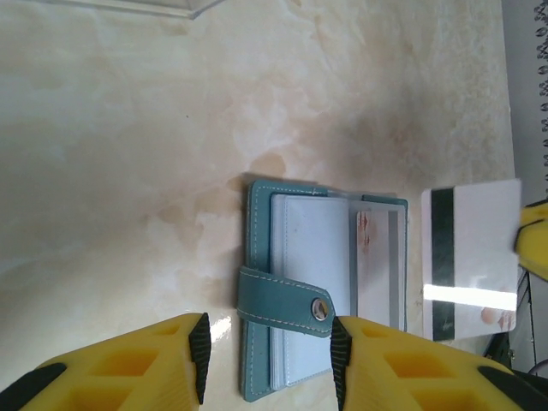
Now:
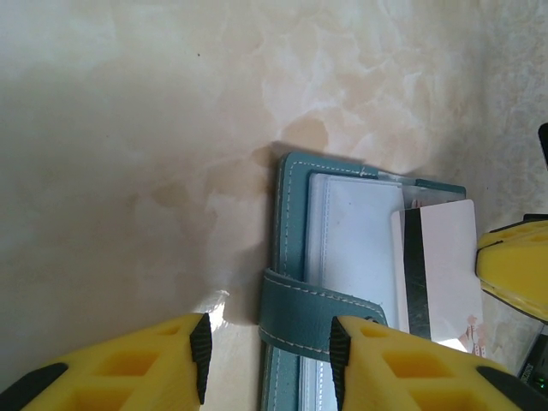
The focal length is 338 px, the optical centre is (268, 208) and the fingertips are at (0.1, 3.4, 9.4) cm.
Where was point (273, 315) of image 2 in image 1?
[246, 297]
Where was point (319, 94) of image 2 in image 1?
[278, 135]
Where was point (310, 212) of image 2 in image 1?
[272, 223]
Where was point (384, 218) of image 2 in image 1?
[333, 226]
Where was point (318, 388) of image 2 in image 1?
[285, 352]
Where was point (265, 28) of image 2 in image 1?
[234, 93]
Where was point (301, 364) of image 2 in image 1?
[271, 333]
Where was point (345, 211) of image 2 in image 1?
[301, 222]
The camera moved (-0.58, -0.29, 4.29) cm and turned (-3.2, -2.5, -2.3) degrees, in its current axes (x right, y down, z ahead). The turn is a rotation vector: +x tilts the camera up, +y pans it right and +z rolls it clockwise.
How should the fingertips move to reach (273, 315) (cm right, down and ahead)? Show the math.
Match in image 1: (246, 297)
Lens distortion: small
Without the rotation = (246, 297) rotated by (3.2, 2.5, 2.3) degrees = (258, 276)
Disparity in y = 276 − 315 = -39 px
Pixels from centre = 276 − 208 = 68 px
Depth = (focal length × move down − pixels from centre × move ahead) ÷ disparity = (338 × (-0.29) − 68 × 4.29) ÷ (-39) = (-98.02 − 291.72) ÷ (-39) = -389.74 ÷ (-39) = 10.0 cm
Right of the camera = (x − centre x) × depth ÷ focal length = (273 − 268) × 10.0 ÷ 338 = 0.1 cm
Down from the camera = (y − centre y) × depth ÷ focal length = (315 − 208) × 10.0 ÷ 338 = 3.2 cm
From the fingertips = (right, down, depth) − fingertips = (0.1, 3.2, 10.0) − (0.1, 3.4, 9.4) = (0.0, -0.2, 0.6) cm
Between the fingers? maybe
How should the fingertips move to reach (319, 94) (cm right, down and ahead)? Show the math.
Match in image 1: (278, 135)
Lens distortion: small
Without the rotation = (278, 135) rotated by (3.2, 2.5, 2.3) degrees = (296, 116)
Disparity in x = 296 − 319 = -23 px
Pixels from centre = 296 − 268 = 28 px
Depth = (focal length × move right − pixels from centre × move ahead) ÷ disparity = (338 × (-0.58) − 28 × 4.29) ÷ (-23) = (-196.04 − 120.12) ÷ (-23) = -316.16 ÷ (-23) = 13.7 cm
Right of the camera = (x − centre x) × depth ÷ focal length = (319 − 268) × 13.7 ÷ 338 = 2.1 cm
Down from the camera = (y − centre y) × depth ÷ focal length = (94 − 208) × 13.7 ÷ 338 = -4.6 cm
From the fingertips = (right, down, depth) − fingertips = (2.1, -4.6, 13.7) − (0.1, 3.4, 9.4) = (2.0, -8.0, 4.3) cm
Between the fingers? no
